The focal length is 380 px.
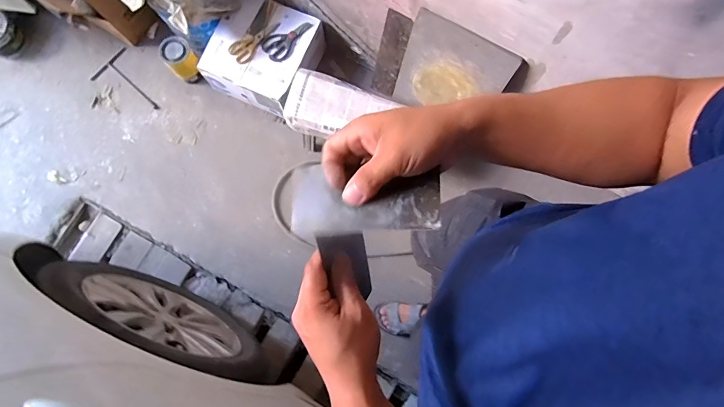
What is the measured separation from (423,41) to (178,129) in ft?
3.128

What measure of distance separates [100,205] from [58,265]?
559 millimetres

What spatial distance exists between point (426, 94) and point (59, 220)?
4.579 ft

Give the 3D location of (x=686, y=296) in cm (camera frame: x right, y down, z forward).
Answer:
(16.6, 4.7, 19.5)

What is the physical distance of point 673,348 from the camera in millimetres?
189

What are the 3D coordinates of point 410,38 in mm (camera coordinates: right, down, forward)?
(143, -484, 1117)

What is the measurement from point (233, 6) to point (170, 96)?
44.7 cm

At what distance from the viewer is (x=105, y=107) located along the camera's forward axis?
146.9 centimetres

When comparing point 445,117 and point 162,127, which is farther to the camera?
point 162,127

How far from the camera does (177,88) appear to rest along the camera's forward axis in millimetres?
1474

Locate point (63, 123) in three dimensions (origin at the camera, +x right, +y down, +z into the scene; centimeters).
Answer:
(-114.0, -30.7, 145.8)

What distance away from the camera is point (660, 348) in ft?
0.636

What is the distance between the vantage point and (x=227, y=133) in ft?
4.718

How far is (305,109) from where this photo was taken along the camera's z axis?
1165 millimetres

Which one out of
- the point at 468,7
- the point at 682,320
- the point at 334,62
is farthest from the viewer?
the point at 334,62

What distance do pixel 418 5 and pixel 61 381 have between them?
109.5cm

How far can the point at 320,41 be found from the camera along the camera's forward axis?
134.3 centimetres

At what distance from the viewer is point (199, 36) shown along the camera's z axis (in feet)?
4.573

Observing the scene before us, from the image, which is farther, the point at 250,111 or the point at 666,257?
the point at 250,111

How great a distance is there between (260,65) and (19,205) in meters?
1.037

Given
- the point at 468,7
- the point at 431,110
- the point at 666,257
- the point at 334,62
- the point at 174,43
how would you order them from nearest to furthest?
the point at 666,257 → the point at 431,110 → the point at 468,7 → the point at 174,43 → the point at 334,62

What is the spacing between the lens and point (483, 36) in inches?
39.84

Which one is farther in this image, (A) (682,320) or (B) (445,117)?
(B) (445,117)
